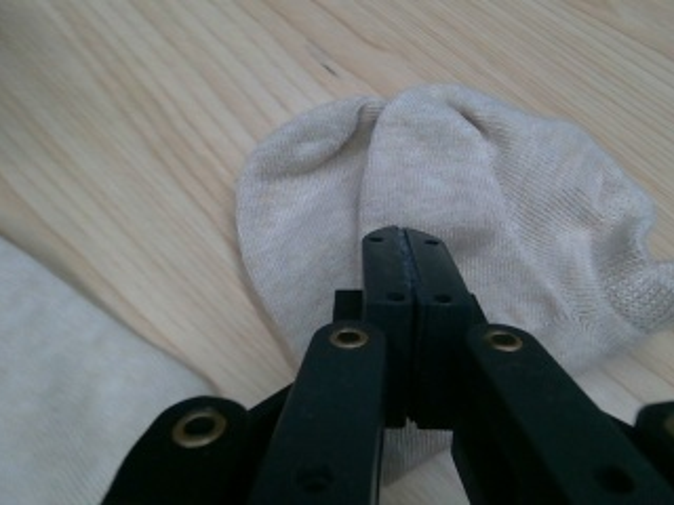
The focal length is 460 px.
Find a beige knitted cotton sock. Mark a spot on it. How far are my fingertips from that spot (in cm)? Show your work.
Where the fingertips would meet: at (397, 278), depth ≈ 11.2 cm
Beige knitted cotton sock: at (434, 163), depth ≈ 11.2 cm
Ahead = object depth − fingertip depth = 11.2 − 11.2 = 0.0 cm
Right of the fingertips ≈ 0.9 cm
Down from the fingertips ≈ -2.8 cm
Total distance = √(ahead² + right² + down²) = √(0.0² + 0.9² + (-2.8)²) = 2.9 cm
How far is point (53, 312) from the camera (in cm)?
10.4
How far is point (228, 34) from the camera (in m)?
0.153
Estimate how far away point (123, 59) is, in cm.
14.2
